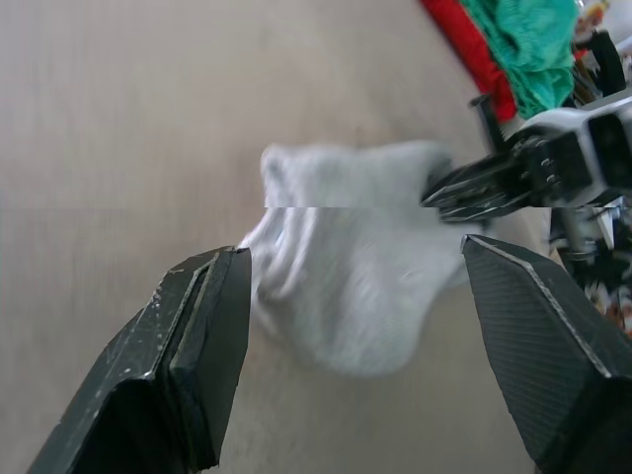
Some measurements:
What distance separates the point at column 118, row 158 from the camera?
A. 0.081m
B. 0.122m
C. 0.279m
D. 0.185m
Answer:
B.
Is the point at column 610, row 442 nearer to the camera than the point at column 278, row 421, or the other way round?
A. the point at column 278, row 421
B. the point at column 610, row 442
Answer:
B.
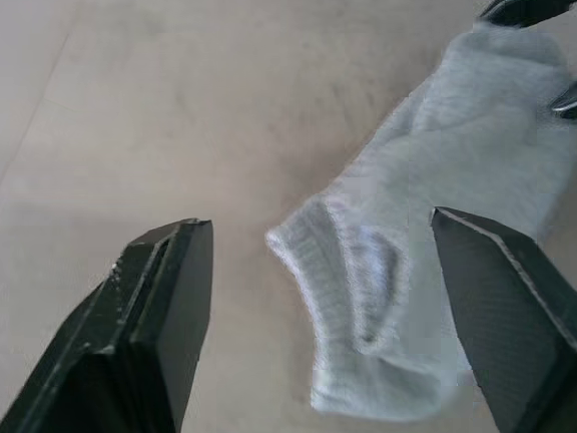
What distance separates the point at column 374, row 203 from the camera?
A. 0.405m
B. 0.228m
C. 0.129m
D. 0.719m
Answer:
C.
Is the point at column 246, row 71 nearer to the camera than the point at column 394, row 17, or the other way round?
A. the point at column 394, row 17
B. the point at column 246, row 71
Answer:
B.
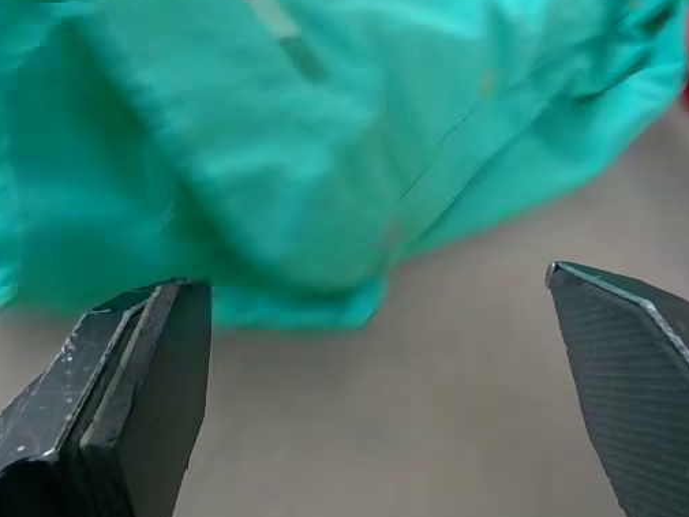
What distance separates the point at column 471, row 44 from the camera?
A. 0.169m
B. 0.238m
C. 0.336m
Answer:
A.
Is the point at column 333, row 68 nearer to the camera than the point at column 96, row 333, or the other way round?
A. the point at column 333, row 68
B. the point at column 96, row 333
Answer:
B.
